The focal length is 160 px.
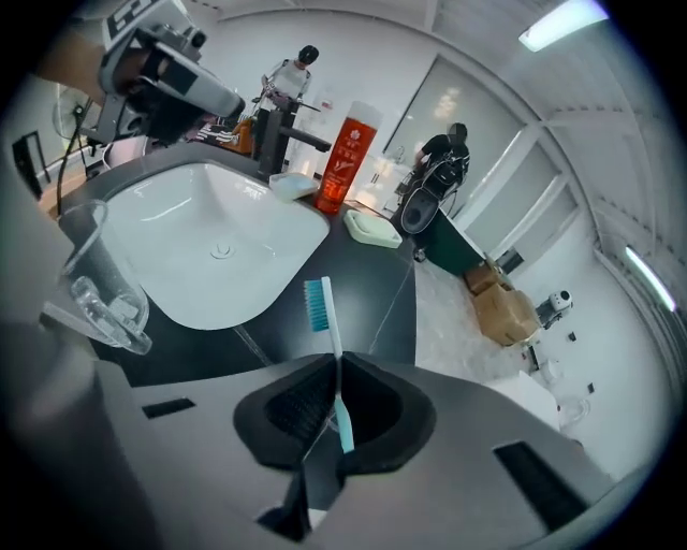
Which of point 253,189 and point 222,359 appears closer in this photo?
point 222,359

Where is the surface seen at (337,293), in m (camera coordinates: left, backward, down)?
(0.004, -0.207, 0.028)

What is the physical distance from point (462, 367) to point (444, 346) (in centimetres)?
28.8

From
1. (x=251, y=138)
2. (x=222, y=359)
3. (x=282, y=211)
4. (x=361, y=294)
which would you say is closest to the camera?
(x=222, y=359)

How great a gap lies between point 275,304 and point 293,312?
21mm

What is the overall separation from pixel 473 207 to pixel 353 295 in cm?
281.8

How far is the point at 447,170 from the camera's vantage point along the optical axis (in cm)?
119.9

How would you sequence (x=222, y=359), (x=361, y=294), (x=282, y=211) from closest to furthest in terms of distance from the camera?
(x=222, y=359)
(x=361, y=294)
(x=282, y=211)

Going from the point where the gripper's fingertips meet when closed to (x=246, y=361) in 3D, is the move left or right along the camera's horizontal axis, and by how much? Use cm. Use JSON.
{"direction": "left", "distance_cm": 7.5}

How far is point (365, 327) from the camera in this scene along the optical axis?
19.1 cm

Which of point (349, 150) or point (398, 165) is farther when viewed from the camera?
point (398, 165)

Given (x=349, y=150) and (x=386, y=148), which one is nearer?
(x=349, y=150)

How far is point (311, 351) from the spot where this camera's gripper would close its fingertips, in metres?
0.053

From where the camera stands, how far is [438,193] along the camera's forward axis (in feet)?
4.440

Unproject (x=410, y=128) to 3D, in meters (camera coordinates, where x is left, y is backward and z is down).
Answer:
(-0.961, -1.707, -1.982)

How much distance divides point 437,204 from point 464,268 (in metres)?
1.288

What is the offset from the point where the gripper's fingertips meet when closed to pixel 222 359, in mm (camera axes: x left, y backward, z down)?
(94, -4, 22)

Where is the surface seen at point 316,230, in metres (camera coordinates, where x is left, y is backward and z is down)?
(0.045, -0.286, -0.075)

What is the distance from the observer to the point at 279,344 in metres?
0.141

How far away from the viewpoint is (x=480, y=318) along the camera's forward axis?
1.738 meters

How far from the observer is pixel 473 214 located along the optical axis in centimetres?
200.3

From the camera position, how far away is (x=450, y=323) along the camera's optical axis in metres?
1.480

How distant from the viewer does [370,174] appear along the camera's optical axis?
5.958 ft

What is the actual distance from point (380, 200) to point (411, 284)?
2001 millimetres

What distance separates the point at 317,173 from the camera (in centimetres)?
239.9

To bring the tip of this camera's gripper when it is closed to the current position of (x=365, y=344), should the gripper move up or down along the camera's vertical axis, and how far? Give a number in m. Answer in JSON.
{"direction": "down", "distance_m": 0.030}

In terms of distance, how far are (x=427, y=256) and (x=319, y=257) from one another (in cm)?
223.4
